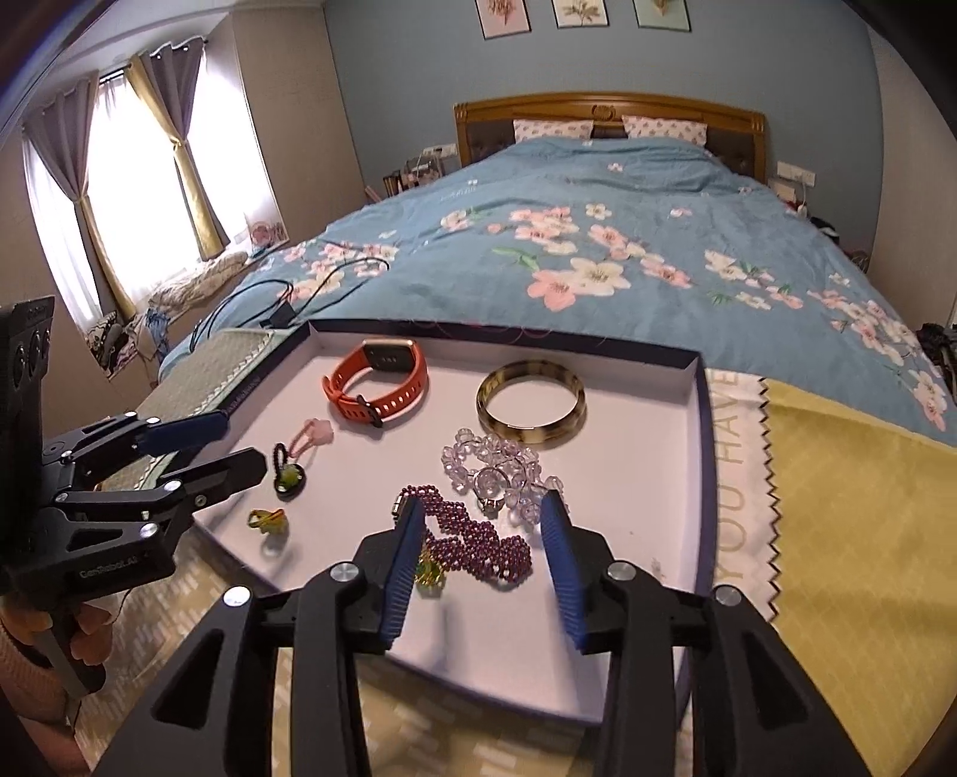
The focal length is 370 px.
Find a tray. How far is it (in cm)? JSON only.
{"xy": [636, 473], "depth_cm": 16.7}
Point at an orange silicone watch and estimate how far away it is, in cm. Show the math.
Pixel: (377, 354)
Opposite edges: (340, 412), (419, 347)
Apparent span = √((419 − 340)² + (412 − 347)²) = 102 px
True span ≈ 6.5 cm
Depth = focal length × true span / apparent span = 370 × 6.5 / 102 = 23.6 cm
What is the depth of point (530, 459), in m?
0.175
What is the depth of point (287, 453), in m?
0.202
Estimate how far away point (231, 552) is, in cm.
15.7
